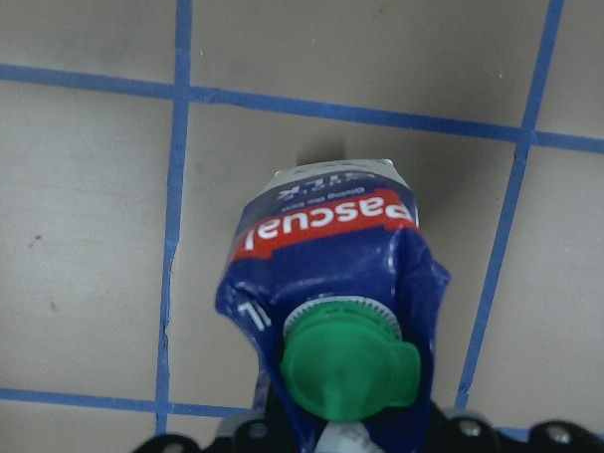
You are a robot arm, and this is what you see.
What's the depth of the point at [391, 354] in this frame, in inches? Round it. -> 5 inches
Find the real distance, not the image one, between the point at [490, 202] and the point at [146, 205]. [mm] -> 245 millimeters
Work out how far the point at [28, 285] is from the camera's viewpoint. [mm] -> 338 millimeters
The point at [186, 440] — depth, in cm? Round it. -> 11 centimeters
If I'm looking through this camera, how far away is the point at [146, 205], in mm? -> 325 millimeters
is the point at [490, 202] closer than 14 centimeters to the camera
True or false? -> false
